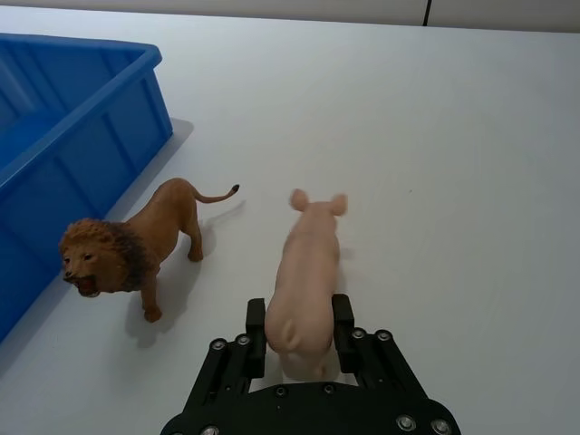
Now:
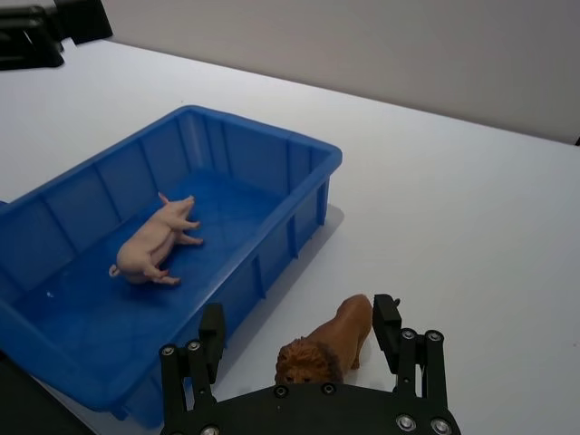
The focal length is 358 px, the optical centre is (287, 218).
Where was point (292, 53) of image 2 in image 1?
out of view
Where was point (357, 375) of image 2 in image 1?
[200, 268]
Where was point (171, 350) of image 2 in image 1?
on the gripper
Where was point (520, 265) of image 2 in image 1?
[366, 135]
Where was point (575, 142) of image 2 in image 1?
[423, 23]
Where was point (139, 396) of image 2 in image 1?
out of view
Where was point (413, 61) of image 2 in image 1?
out of view
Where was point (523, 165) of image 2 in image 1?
[373, 49]
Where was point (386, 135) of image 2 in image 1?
[240, 46]
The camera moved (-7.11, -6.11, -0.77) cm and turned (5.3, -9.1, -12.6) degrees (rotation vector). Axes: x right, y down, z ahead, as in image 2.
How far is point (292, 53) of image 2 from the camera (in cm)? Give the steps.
Same point in image 1: out of view, so can't triangulate
Depth ~ 56.0 cm
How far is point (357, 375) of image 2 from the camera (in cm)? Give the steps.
Same point in image 1: (200, 268)
Lens distortion: small
With the camera's turn undone = (200, 268) rotated by (-5.3, 9.1, 12.6) degrees = (245, 286)
Disparity in x = 245 - 357 = -112 px
Pixels from centre = 245 - 287 = -42 px
Depth = (focal length * move right - pixels from centre * move ahead) / disparity = (358 * (-7.11) - (-42) * (-0.77)) / (-112) = (-2545.38 - 32.34) / (-112) = -2577.72 / (-112) = 23.0 cm
